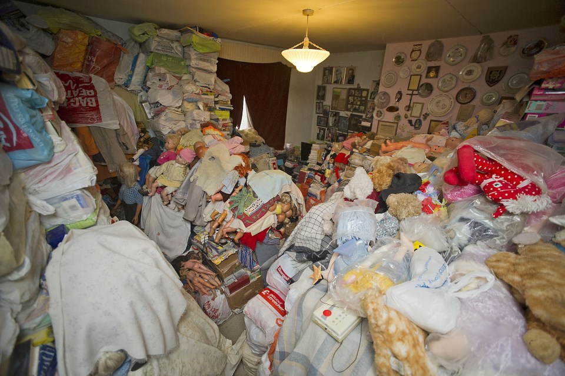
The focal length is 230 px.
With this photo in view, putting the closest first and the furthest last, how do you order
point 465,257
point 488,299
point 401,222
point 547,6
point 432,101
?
point 488,299 < point 465,257 < point 401,222 < point 547,6 < point 432,101

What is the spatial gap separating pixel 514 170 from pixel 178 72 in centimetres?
380

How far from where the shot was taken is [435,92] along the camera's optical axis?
3.49m

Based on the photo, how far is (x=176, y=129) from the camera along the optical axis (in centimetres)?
334

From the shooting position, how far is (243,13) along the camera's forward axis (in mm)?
2496

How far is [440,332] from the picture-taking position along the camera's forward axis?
0.76m

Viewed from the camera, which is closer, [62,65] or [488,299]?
[488,299]

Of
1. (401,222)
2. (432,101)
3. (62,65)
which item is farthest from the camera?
(432,101)

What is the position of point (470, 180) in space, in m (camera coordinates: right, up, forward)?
(1.01, 0.04, 1.22)

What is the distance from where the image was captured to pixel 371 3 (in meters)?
2.06

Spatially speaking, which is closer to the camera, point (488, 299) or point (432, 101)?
point (488, 299)

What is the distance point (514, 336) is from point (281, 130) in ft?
17.4

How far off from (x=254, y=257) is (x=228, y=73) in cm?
355

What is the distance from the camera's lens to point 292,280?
1581 millimetres

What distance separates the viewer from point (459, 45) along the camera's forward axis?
3.16 m

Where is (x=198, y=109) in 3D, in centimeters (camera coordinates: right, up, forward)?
(-129, 120, 346)

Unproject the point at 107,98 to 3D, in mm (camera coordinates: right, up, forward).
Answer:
(-2035, 1043, 2639)

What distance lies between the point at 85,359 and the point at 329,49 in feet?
17.6

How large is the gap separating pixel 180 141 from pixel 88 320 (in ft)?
7.87

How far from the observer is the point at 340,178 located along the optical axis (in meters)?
3.16

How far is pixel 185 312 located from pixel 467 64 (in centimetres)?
438

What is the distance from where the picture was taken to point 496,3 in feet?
6.48

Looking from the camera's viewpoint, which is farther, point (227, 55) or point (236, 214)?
point (227, 55)
